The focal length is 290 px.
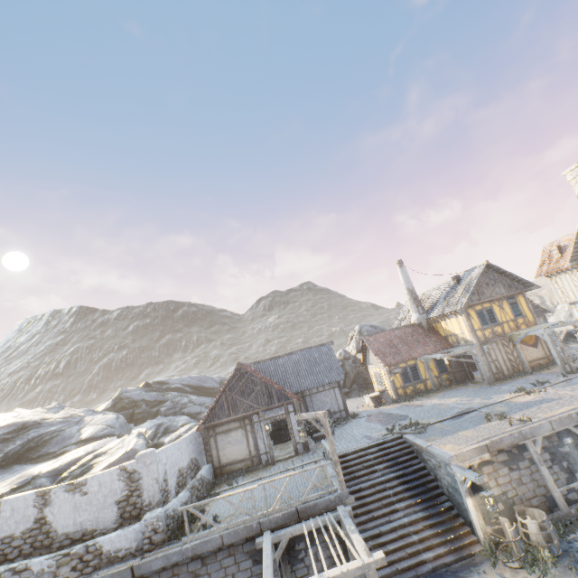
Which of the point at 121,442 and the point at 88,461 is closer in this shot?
the point at 88,461

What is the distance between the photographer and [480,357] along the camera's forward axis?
22.1 metres

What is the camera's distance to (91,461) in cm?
1680

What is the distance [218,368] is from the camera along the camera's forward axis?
261 ft

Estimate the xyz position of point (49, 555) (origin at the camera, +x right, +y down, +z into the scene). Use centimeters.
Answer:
(-862, 960, 1039)

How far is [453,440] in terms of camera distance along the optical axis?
13406 mm

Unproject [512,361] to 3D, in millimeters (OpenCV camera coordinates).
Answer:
(17149, 5578, 22172)

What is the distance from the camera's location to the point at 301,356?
977 inches

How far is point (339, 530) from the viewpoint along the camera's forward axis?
366 inches

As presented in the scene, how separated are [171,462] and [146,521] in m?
2.88

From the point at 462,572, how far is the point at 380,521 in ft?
9.93

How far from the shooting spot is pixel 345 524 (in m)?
9.53

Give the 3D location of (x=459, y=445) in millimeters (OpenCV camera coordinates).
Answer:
(7478, 6883, 12695)

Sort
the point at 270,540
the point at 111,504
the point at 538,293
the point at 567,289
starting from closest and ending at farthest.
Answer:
the point at 270,540
the point at 111,504
the point at 567,289
the point at 538,293

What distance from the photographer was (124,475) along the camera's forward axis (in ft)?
39.0

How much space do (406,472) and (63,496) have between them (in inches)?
586

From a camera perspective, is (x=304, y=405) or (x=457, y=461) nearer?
(x=457, y=461)

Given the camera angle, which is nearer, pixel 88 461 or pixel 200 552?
pixel 200 552

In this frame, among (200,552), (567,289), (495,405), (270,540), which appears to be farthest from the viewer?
(567,289)

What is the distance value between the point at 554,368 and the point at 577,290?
30.8 feet

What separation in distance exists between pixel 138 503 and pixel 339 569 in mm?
8464

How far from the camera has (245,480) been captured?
15.4 meters

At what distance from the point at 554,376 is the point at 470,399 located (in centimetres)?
589
